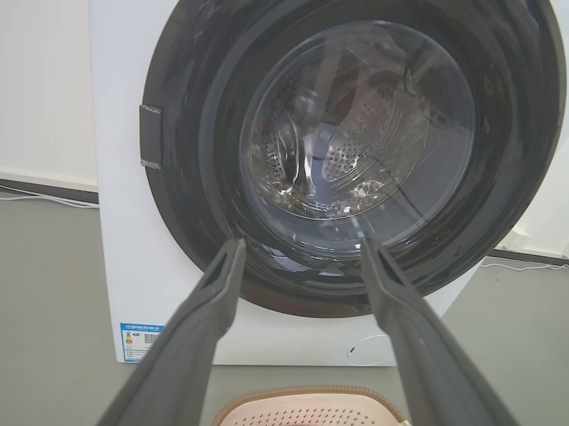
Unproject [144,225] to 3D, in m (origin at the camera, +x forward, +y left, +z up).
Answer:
(0.364, 0.172, -0.016)

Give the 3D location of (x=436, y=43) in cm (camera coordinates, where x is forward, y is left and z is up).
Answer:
(28.1, -15.9, 17.8)

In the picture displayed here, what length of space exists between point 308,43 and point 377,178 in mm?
202

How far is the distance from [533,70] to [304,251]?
338 mm

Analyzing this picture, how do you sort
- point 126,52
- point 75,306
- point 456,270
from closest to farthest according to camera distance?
1. point 126,52
2. point 456,270
3. point 75,306

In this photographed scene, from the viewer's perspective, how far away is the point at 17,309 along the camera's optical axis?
1.831ft

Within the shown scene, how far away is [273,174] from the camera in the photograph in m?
0.369

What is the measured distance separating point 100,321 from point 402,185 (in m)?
0.600

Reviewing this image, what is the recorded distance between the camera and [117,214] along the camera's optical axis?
355 mm

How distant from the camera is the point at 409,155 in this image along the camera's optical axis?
38.5 cm

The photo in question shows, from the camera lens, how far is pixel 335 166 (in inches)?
15.16

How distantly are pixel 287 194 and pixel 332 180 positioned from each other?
66mm

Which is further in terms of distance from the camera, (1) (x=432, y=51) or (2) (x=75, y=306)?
(2) (x=75, y=306)

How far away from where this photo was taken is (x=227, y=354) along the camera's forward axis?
0.498 meters

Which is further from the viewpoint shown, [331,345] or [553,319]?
[553,319]

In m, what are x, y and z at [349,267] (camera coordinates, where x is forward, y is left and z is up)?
(0.406, -0.092, -0.078)

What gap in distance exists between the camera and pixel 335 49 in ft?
0.965

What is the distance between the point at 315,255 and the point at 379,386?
13.33 inches

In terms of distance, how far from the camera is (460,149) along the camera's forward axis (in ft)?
1.174

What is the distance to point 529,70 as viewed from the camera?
27.7cm

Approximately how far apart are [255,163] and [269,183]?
0.112ft

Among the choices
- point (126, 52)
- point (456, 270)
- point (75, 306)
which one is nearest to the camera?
point (126, 52)

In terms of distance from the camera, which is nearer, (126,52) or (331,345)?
(126,52)
